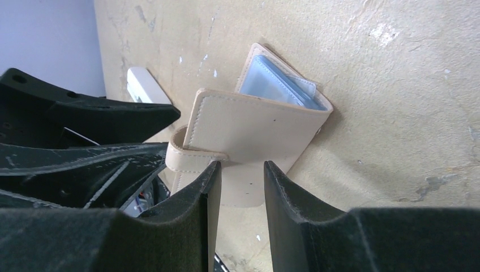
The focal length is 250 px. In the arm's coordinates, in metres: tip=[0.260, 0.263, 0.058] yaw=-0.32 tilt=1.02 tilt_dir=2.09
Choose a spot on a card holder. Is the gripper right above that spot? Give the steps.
Card holder: pixel (247, 130)
Where the gripper would land: (245, 163)
Offset right in the picture ~ 0.008 m
Offset up in the picture ~ 0.024 m
Picture right, in the arm's axes = (cos(yaw), sin(yaw)) = (cos(-0.32), sin(-0.32)) = (0.949, -0.315)
Picture up, in the arm's axes = (-sin(yaw), cos(yaw)) = (0.315, 0.949)
Move = offset right * picture right + offset up * picture up = 0.008 * (0.949, -0.315) + 0.024 * (0.315, 0.949) = (0.015, 0.020) m
Goal = tip + move = (0.260, 0.263) + (0.015, 0.020) = (0.275, 0.283) m
Length of the move = sqrt(0.015**2 + 0.020**2) = 0.025 m
Lined up (within 0.02 m)? 0.025 >= 0.02, so no
